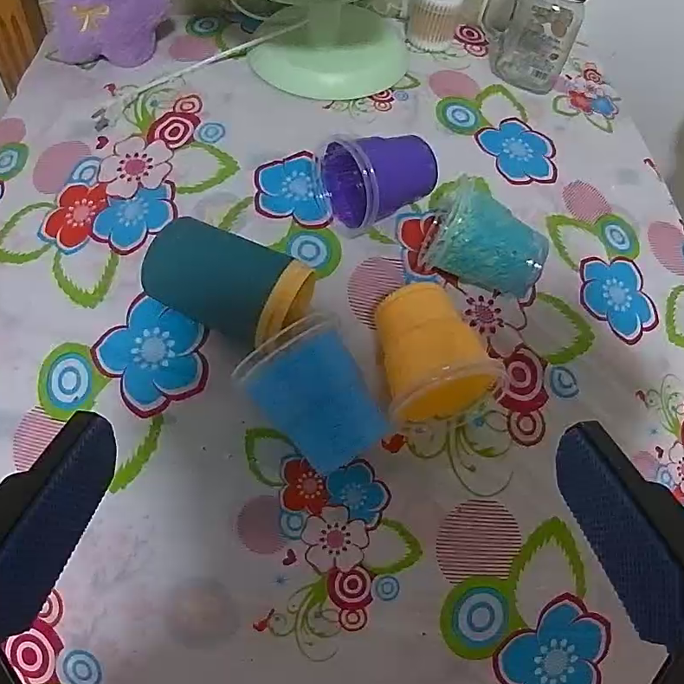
<question>Identify the one closer to the camera: the light teal cup near (x=488, y=236) or the yellow cup near (x=432, y=353). Answer in JSON.</question>
<answer>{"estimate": "yellow cup"}</answer>
<question>Identify the one closer to the camera: the blue cup near (x=315, y=396) or the purple cup near (x=382, y=177). Answer in JSON.</question>
<answer>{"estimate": "blue cup"}</answer>
<question>Identify the one closer to the camera: the flowered table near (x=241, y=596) or the cotton swab jar. Answer in JSON.</question>
<answer>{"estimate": "flowered table"}</answer>
<question>Give your best guess for how wide the yellow cup near (x=432, y=353) is. I need it in cm. Answer in JSON.</question>
<answer>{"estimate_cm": 6.5}</answer>
<question>Straight-line distance, the purple cup near (x=382, y=177) to the blue cup near (x=315, y=396) (cm)? Answer in JSON.</question>
<answer>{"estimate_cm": 16.9}</answer>
<question>Give your best guess for how wide the purple cup near (x=382, y=177) is. I need it in cm. Answer in JSON.</question>
<answer>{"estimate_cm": 6.0}</answer>
